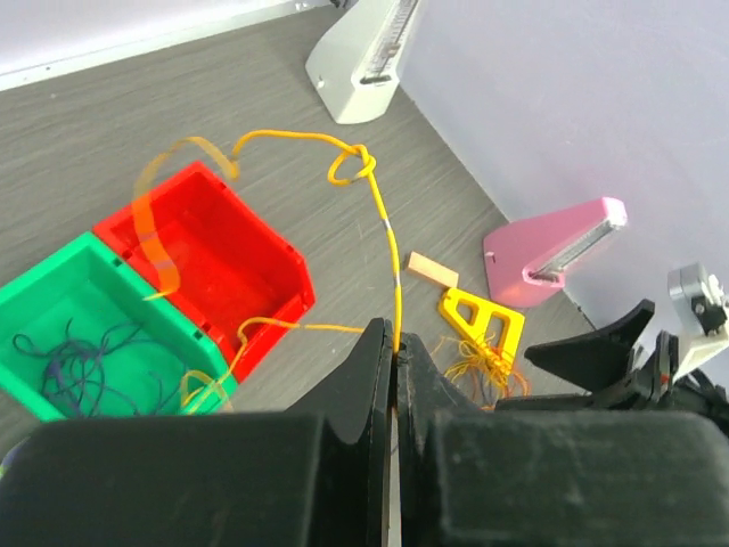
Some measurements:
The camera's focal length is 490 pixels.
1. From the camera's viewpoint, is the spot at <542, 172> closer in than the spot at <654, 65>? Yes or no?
No
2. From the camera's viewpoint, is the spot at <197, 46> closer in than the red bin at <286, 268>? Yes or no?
No
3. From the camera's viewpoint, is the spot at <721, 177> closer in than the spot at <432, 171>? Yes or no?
Yes
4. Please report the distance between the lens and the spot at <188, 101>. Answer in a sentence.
In this image, the depth of the spot at <188, 101> is roughly 60.0 centimeters.
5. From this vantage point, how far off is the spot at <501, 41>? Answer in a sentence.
The camera sees the spot at <501, 41> at a depth of 67.6 centimeters.
